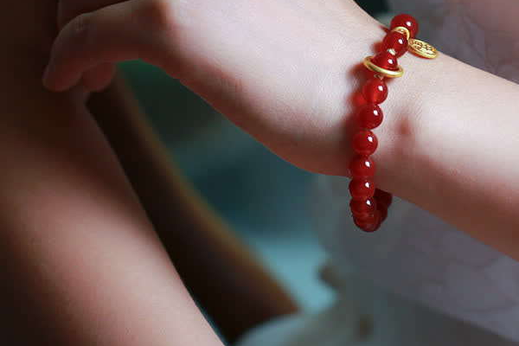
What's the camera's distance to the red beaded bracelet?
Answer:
About 32.5 cm.
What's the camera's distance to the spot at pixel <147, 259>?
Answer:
About 35.2 cm.
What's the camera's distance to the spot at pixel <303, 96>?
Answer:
About 33.0 cm.
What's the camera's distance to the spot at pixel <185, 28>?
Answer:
About 32.7 cm.
